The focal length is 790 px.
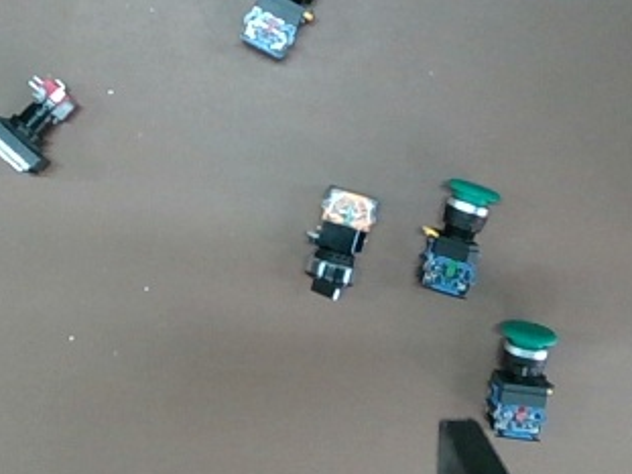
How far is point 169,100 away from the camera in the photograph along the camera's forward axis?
1.807 feet

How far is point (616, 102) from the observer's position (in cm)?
56.3

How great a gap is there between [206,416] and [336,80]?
0.262 meters

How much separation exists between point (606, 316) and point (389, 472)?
0.637 ft

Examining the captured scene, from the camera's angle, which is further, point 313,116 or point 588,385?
point 588,385

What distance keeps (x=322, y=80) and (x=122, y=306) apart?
0.218 m

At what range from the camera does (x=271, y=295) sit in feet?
1.889

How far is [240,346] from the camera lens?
0.581m

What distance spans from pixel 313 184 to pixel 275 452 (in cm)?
20.0

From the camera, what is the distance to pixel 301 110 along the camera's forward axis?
1.822 feet

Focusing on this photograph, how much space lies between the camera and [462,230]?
0.555 meters

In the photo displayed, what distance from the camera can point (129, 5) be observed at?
0.539 m

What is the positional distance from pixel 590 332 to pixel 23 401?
417 mm

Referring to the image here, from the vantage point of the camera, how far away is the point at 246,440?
1.943 feet

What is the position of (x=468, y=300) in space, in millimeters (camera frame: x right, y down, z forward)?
(109, 44, 581)

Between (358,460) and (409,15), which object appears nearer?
(409,15)

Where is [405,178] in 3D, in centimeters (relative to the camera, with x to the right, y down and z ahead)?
(6.3, -4.3, 56.6)

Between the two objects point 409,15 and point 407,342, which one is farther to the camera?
point 407,342

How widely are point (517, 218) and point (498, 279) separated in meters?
0.046

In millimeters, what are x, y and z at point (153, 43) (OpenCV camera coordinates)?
(-116, -137, 544)

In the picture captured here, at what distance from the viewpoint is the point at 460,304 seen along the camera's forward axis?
0.581 metres
